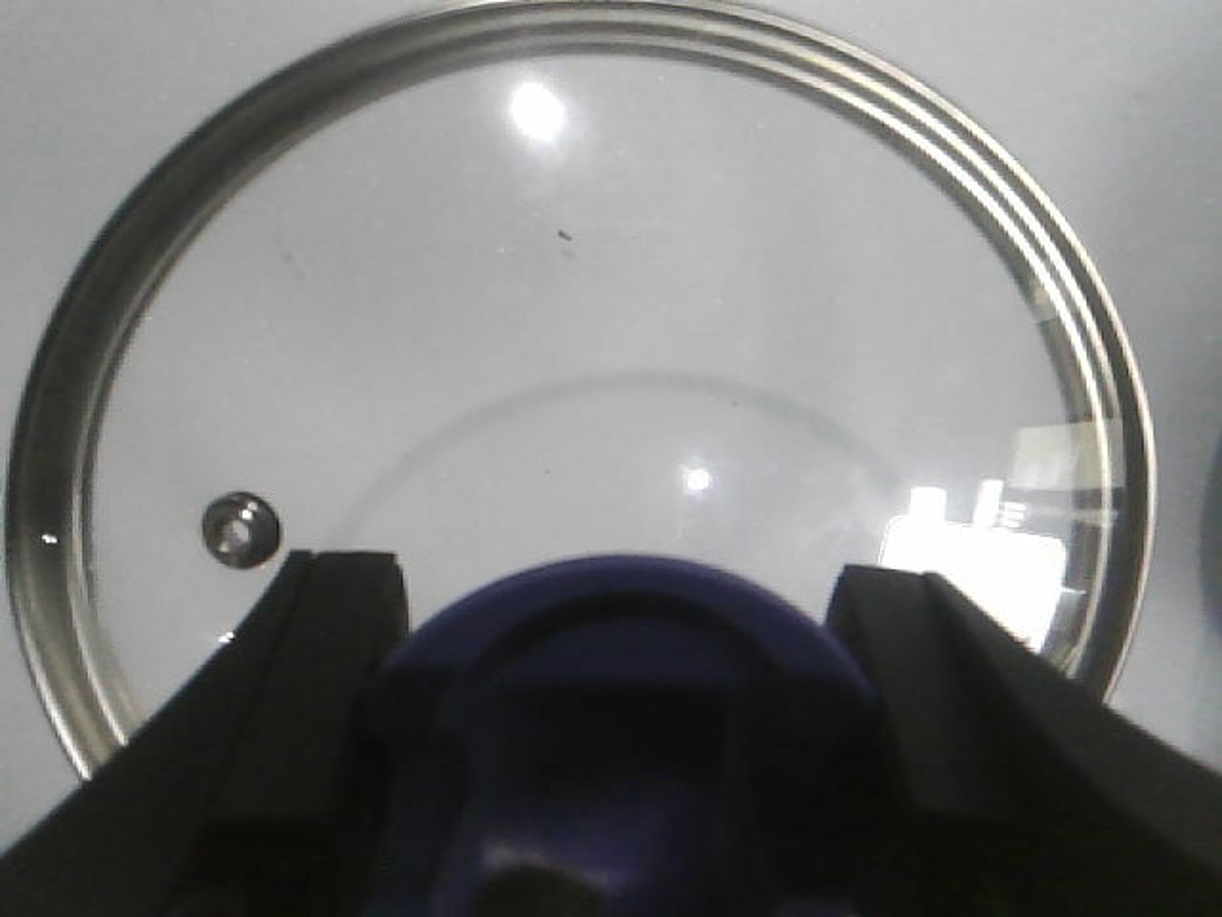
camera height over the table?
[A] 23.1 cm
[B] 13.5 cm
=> A
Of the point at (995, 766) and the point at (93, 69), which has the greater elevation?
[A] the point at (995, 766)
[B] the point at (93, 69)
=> A
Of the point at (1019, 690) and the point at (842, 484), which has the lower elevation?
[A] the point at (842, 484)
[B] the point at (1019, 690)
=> A
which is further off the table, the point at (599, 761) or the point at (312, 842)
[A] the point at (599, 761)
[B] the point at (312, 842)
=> B
